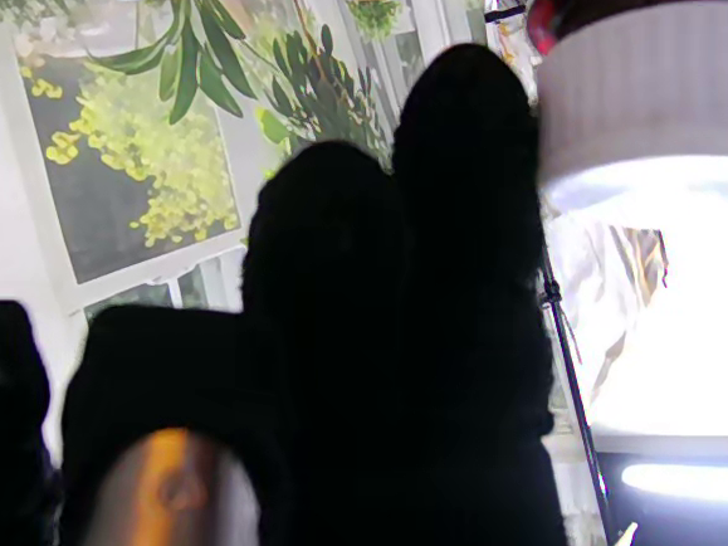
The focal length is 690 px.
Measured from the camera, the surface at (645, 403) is 336.0 centimetres away.
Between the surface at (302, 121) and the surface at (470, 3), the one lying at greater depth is the surface at (470, 3).
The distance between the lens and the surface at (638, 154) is 9.4 centimetres.
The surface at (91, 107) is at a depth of 51.6 centimetres.
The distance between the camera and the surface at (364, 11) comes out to 102.9 centimetres.
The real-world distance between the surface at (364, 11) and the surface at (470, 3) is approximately 32.8 centimetres.
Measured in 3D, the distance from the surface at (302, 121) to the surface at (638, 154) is 70.7 centimetres.
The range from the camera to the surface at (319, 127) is 81.0 centimetres.
